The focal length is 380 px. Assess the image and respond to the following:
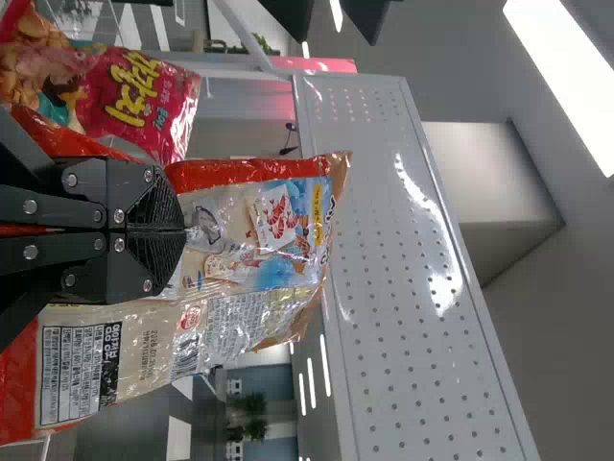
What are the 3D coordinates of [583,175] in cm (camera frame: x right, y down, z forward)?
(123.2, -24.0, 169.3)

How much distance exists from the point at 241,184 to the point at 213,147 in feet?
5.539

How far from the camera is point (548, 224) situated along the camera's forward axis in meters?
1.805

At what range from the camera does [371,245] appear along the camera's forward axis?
0.452m

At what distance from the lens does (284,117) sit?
198.6 cm

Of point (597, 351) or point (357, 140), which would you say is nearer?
point (357, 140)

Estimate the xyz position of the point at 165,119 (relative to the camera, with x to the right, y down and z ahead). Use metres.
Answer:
(-0.176, -0.131, 0.453)

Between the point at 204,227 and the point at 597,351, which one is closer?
the point at 204,227

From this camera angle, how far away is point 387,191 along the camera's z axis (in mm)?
498

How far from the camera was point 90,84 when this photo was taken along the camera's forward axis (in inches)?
16.33

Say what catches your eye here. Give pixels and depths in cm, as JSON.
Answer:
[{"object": "perforated grey panel", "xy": [393, 241], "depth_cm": 46.0}]

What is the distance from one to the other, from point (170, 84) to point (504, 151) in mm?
1974

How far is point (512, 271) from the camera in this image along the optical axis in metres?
2.175

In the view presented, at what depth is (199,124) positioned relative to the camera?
6.185ft

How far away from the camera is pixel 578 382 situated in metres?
1.758

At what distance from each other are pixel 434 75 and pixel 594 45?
1487 millimetres

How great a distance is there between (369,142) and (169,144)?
10.58 inches

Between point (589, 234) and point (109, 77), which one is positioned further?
point (589, 234)
